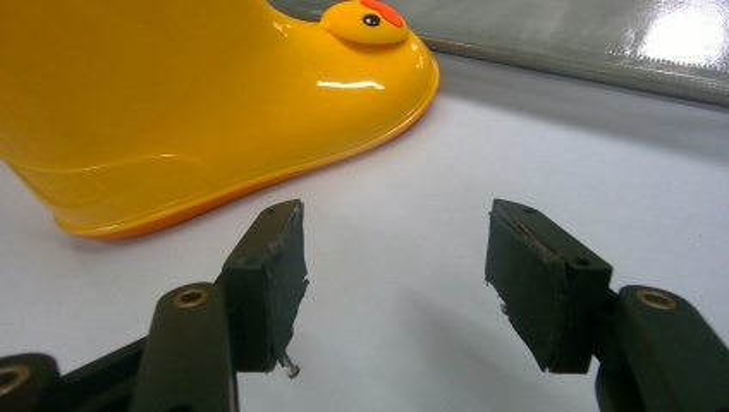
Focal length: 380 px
Please give distance of pixel (282, 81) from pixel (196, 170). In inches, please.
Answer: approximately 2.3 in
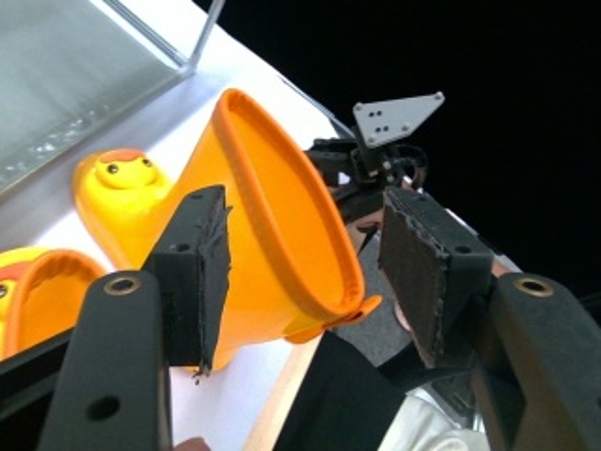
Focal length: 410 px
Please give distance of pixel (258, 106) from pixel (414, 305). In inches, please.
Answer: approximately 7.0 in
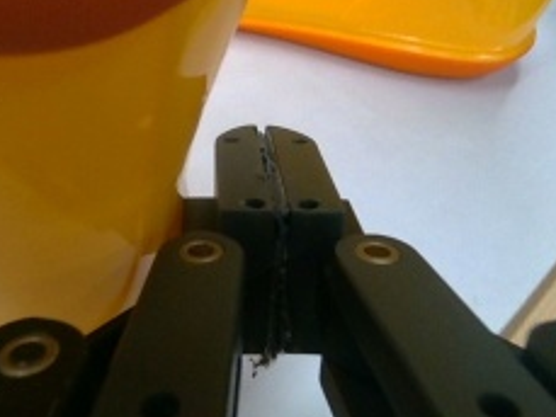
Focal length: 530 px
Please give distance of pixel (513, 253) from pixel (319, 229). In inches, please.
Answer: approximately 4.2 in
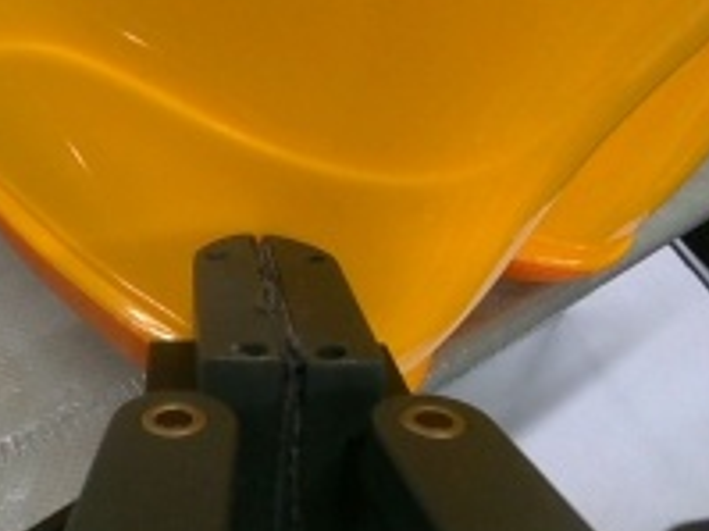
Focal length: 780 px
Please give distance of pixel (539, 461) from pixel (325, 351). In inches, please.
Answer: approximately 12.8 in
